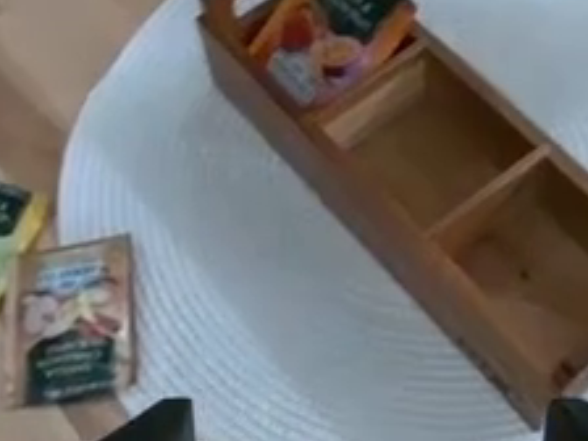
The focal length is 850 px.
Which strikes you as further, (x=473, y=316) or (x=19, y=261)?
(x=19, y=261)

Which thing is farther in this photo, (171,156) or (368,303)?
(171,156)

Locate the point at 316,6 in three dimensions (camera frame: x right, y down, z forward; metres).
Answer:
(0.011, -0.101, 0.415)

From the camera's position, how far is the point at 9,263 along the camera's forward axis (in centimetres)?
41.2

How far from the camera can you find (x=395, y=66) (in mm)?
392

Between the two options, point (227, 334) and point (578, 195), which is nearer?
point (578, 195)

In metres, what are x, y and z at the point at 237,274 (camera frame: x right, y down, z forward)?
(-0.026, 0.026, 0.399)

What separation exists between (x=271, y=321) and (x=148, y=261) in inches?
2.70

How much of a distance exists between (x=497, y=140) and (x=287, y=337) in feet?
0.425

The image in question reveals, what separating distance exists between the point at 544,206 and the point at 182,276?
0.169 meters

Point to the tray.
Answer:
[565,324]

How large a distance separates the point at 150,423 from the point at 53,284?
321 mm

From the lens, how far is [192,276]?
15.76 inches

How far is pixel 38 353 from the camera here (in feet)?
1.266

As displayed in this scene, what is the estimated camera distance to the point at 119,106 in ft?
1.495

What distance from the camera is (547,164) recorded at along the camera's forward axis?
0.360m

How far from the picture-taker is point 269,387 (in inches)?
14.52

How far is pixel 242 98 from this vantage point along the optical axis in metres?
0.424
